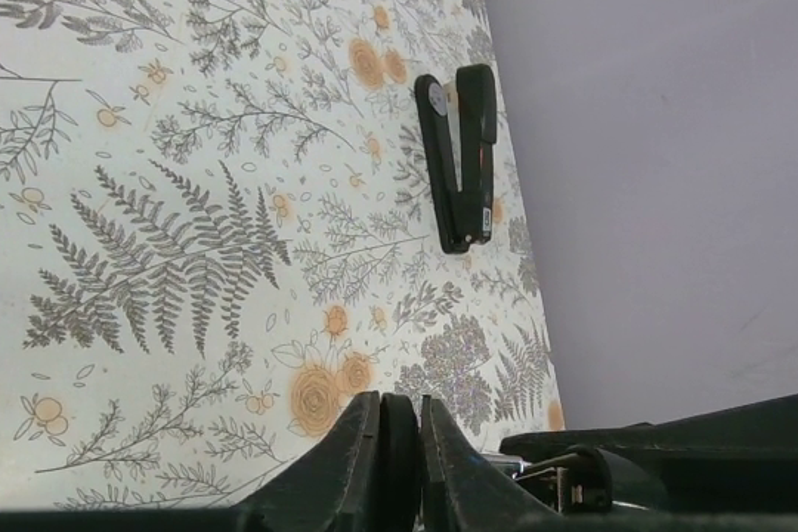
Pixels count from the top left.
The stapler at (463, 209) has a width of 5.5 cm.
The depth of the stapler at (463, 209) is 49.0 cm.
